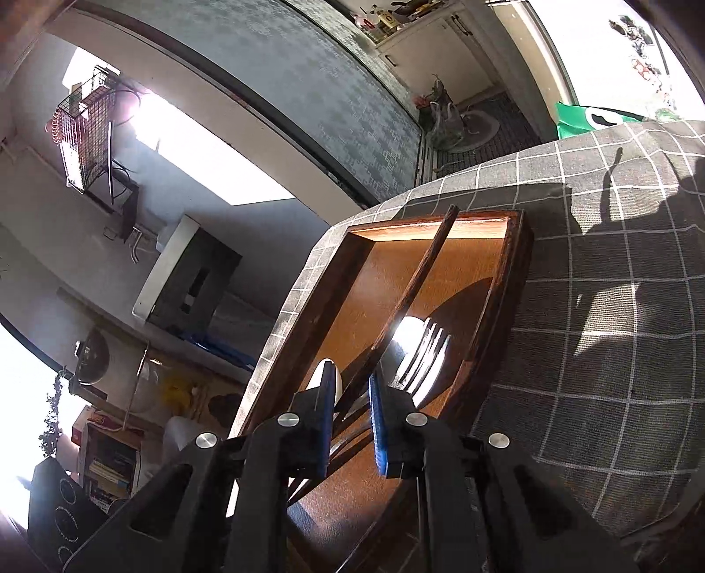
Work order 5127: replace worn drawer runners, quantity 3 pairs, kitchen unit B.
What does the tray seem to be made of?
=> Wood, by the look of it.
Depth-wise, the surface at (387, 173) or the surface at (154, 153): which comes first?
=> the surface at (154, 153)
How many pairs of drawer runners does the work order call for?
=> It calls for 3 pairs of drawer runners.
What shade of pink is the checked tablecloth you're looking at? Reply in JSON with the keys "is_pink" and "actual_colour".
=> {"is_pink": false, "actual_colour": "grey with white lines"}
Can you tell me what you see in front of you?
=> I see a wooden tray holding cutlery on a cloth-covered table in a sunlit room, with my gripper's fingers reaching towards it.
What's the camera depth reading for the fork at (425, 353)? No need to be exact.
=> 0.14 metres
